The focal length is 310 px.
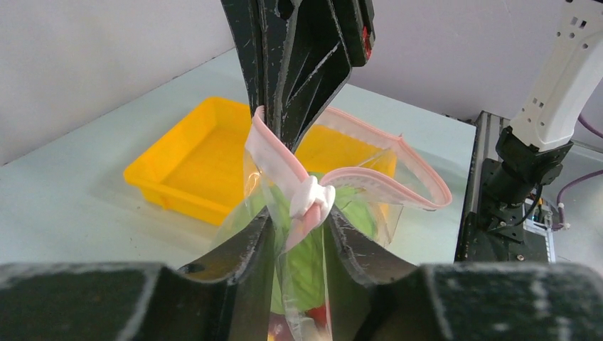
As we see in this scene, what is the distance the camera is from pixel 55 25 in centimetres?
50.7

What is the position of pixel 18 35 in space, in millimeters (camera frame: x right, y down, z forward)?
(-440, -210, 470)

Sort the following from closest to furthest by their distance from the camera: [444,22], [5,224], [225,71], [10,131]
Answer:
[5,224]
[10,131]
[444,22]
[225,71]

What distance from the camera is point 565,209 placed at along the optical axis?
0.55 metres

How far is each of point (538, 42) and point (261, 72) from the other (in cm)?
75.7

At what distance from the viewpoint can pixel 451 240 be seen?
0.48m

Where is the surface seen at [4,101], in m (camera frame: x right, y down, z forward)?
(-0.477, -0.110, 0.484)

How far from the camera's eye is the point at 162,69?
0.73 meters

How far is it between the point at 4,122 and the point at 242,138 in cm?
38.3

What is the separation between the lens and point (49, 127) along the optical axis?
0.55m

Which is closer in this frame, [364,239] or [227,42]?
[364,239]

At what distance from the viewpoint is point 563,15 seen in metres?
0.35

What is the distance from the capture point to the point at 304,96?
173 mm

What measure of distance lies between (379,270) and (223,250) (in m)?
0.04

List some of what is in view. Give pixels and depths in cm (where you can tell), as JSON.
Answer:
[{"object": "white slider", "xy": [311, 199], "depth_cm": 11.8}, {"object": "pink zipper", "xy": [370, 186]}]

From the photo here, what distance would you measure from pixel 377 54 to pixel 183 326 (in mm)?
865

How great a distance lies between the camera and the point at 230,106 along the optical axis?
23.27 inches

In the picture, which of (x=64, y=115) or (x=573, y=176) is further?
(x=573, y=176)
